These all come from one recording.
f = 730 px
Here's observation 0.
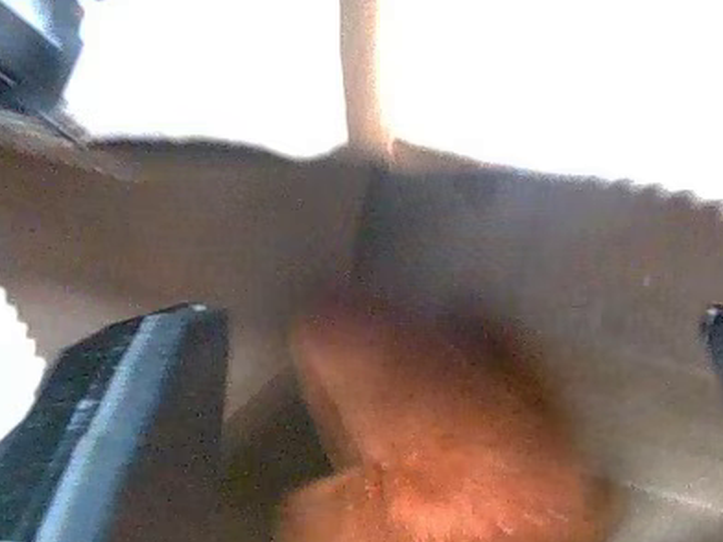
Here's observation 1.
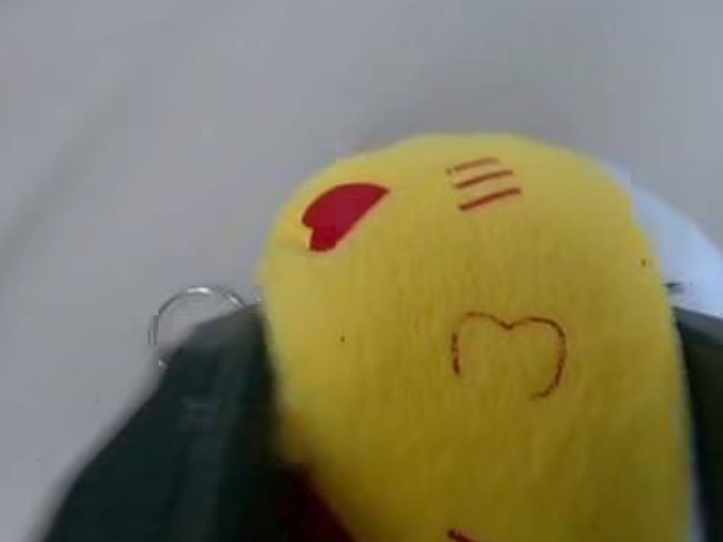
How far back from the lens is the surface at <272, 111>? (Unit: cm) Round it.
15 cm
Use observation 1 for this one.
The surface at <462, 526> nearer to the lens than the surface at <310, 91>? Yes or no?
yes
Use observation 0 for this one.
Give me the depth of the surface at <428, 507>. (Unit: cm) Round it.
15 cm
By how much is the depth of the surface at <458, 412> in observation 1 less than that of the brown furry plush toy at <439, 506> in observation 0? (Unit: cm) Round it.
7 cm
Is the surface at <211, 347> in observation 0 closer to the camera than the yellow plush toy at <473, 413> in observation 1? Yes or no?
no
